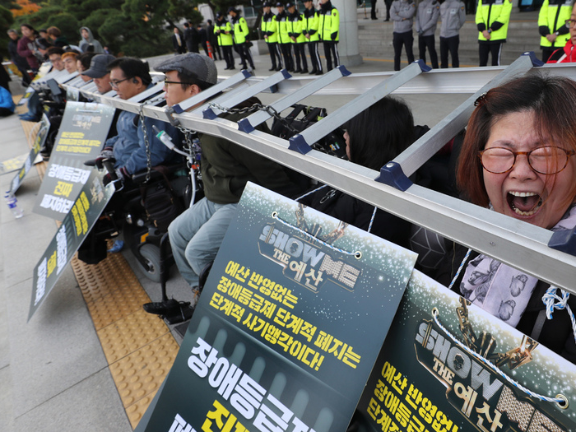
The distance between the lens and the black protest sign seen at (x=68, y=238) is 2.59 meters.
